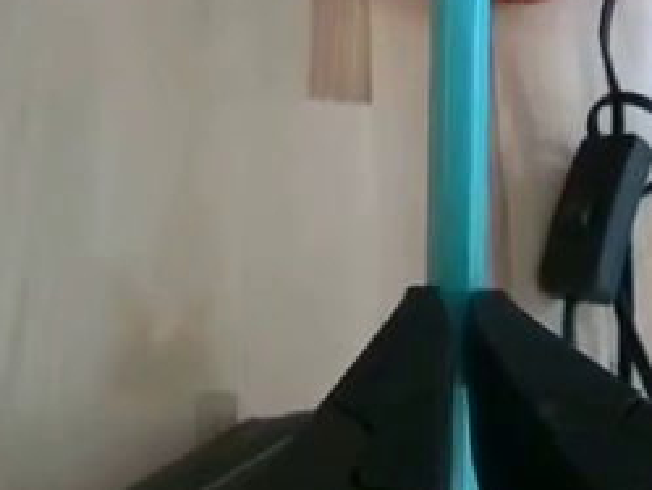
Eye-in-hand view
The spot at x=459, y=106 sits 101 millimeters from the camera.
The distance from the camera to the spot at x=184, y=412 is 252 millimeters.
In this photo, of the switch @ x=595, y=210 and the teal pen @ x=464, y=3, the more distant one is the switch.
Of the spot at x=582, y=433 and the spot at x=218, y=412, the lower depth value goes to the spot at x=582, y=433.
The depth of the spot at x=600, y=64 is 326 millimeters.
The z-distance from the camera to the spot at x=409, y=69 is 299 millimeters.
